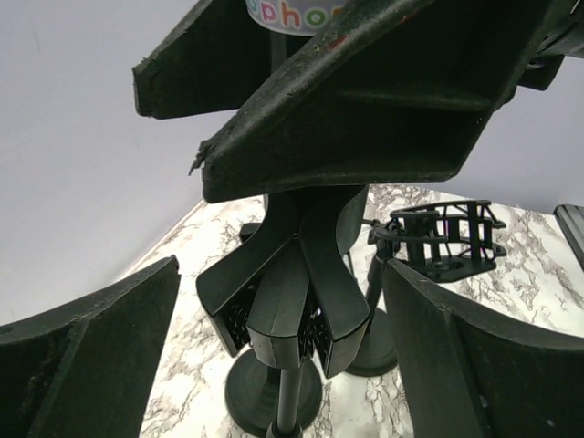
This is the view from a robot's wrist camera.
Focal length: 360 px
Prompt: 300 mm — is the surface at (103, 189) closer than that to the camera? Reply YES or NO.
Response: NO

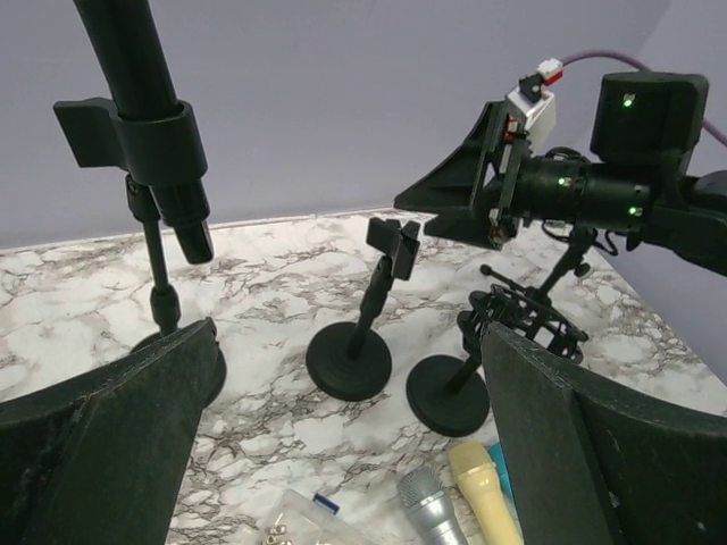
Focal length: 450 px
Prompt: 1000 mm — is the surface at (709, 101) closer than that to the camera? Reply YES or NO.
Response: YES

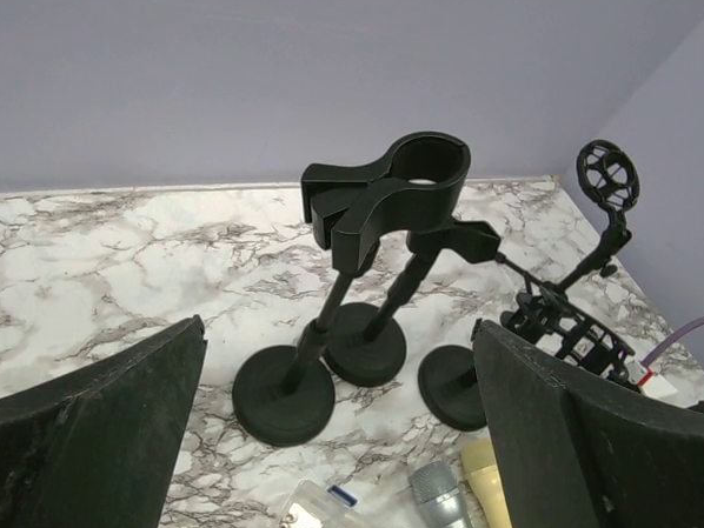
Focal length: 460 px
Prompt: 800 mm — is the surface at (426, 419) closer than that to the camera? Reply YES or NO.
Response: YES

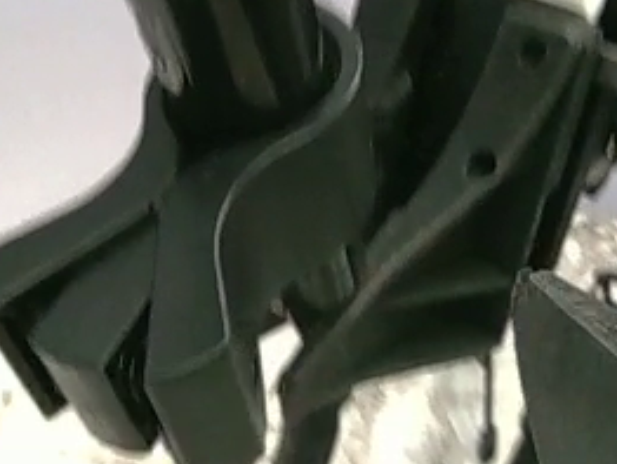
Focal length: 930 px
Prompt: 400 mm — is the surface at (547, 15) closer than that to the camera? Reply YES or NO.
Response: YES

